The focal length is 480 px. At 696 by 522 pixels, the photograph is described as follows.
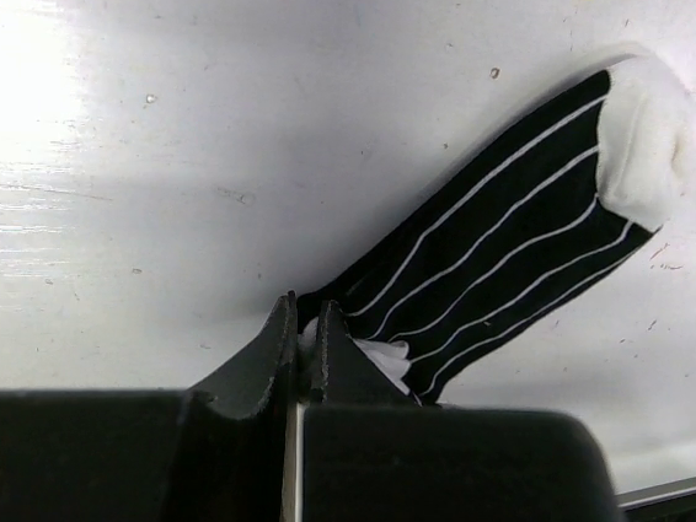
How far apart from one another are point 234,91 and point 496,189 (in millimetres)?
81

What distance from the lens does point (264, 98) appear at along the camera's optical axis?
0.375 ft

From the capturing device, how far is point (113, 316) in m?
0.138

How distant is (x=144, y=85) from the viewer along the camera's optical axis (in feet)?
0.343

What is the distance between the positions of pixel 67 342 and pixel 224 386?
0.281 feet

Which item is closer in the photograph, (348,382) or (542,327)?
(348,382)

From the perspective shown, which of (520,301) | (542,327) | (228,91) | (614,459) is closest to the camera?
(228,91)

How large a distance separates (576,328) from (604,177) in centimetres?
8.8

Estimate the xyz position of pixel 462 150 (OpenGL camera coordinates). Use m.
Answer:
(0.034, 0.032, -0.141)

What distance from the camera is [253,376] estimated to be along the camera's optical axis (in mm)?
86

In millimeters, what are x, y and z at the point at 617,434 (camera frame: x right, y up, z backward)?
(166, -107, -301)

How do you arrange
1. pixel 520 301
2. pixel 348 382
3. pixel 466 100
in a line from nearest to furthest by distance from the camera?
pixel 348 382 → pixel 466 100 → pixel 520 301

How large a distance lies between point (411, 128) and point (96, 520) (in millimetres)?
119

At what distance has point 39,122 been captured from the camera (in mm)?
102

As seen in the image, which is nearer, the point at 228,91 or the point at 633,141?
the point at 228,91

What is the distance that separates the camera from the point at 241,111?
115 millimetres

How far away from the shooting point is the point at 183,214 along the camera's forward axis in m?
0.126

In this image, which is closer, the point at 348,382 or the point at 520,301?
the point at 348,382

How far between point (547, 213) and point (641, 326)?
11.8 centimetres

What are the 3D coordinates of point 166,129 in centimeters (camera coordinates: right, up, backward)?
(-4.3, 3.1, -11.2)

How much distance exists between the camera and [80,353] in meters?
0.142

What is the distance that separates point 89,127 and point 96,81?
0.035 feet

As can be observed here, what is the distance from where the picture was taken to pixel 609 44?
5.30 inches
